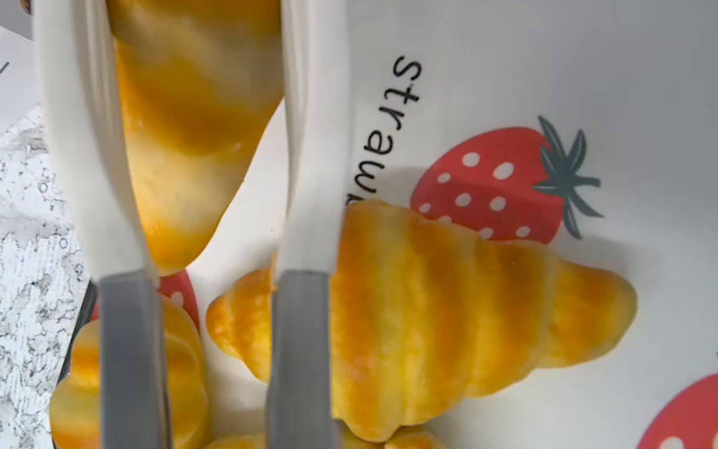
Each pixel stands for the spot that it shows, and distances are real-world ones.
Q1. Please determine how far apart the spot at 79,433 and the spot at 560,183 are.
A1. I get 20.6 centimetres.

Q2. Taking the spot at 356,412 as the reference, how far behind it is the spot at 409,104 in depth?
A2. by 4.4 centimetres

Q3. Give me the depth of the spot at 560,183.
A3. About 22.5 centimetres from the camera.

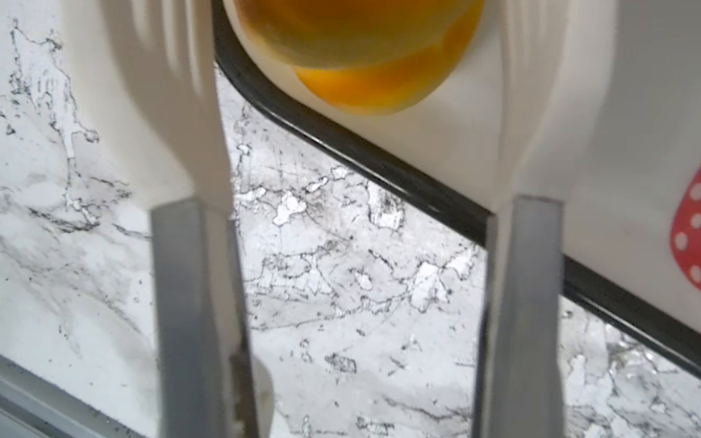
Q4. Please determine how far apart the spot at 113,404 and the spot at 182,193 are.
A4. I get 19.5 centimetres.

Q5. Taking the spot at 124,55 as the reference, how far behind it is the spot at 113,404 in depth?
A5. by 16.5 centimetres

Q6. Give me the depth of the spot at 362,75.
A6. About 11.8 centimetres from the camera.

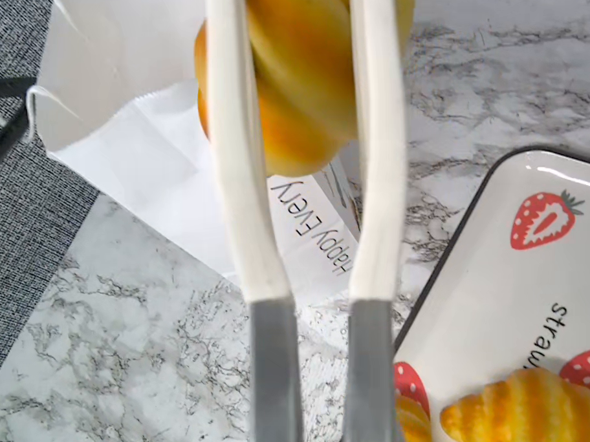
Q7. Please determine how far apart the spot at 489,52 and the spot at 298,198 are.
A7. I get 32.9 centimetres.

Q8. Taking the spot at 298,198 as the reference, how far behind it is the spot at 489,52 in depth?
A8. by 18.6 centimetres

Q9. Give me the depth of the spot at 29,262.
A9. About 68.2 centimetres from the camera.

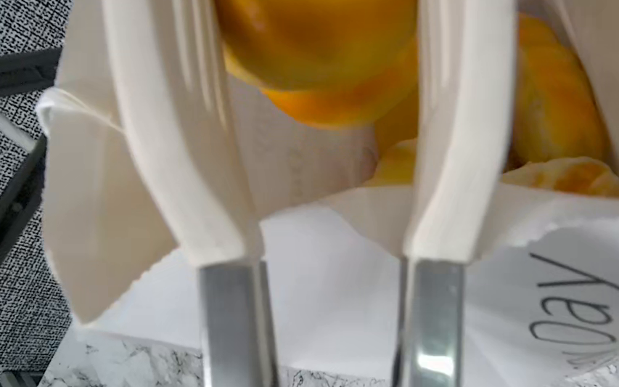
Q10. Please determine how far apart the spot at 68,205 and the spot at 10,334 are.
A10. I get 54.7 centimetres.

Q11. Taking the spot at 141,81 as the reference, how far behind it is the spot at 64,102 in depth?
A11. by 6.0 centimetres

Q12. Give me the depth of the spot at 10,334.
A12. About 57.0 centimetres from the camera.

